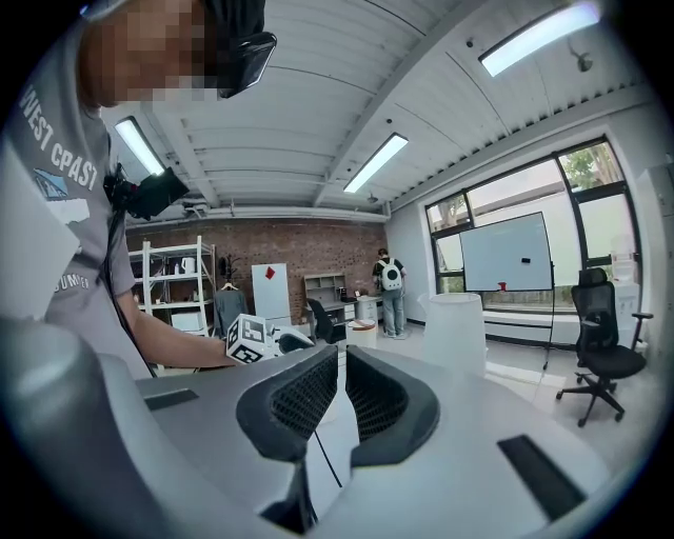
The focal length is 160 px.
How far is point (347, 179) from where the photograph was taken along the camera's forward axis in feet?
8.256

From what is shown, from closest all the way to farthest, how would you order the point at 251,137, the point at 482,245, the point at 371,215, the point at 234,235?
the point at 251,137
the point at 482,245
the point at 234,235
the point at 371,215

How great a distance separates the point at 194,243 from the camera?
87.06 inches

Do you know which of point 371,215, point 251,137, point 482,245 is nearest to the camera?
point 251,137

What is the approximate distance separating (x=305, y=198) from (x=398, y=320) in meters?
2.965

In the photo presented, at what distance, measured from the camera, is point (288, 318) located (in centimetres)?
236.9

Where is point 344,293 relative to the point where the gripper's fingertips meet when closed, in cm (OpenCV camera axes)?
(13.6, 50.7, 308.2)

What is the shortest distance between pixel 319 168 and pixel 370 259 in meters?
2.201

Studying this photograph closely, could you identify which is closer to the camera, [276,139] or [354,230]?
[276,139]

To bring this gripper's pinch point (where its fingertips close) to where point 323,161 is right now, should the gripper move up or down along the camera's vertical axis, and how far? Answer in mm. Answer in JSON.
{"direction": "up", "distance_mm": 1538}

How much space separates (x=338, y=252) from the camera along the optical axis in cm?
332.8

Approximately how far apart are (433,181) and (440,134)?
1101mm

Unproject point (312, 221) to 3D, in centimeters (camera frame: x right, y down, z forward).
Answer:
(-53.3, -89.4, 313.6)

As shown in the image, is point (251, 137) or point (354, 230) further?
point (354, 230)

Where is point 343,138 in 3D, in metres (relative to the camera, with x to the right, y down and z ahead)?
(0.064, -1.548, 1.632)

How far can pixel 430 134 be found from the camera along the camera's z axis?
1.515 m

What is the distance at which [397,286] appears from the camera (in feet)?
8.389

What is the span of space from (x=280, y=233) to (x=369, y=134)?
7.152 feet

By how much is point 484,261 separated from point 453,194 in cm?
152.9

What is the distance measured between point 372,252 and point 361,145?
2313 mm

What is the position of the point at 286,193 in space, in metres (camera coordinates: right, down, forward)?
(-0.951, -1.339, 2.713)

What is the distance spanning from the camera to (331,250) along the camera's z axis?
128.57 inches

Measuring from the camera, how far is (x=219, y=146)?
1.349 m

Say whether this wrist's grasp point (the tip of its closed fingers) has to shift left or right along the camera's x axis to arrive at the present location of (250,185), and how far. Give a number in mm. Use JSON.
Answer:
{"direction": "left", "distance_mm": 1445}

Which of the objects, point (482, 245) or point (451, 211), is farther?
point (451, 211)

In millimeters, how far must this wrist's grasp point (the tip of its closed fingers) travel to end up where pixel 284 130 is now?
2089

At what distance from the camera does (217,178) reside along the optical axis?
174.0 cm
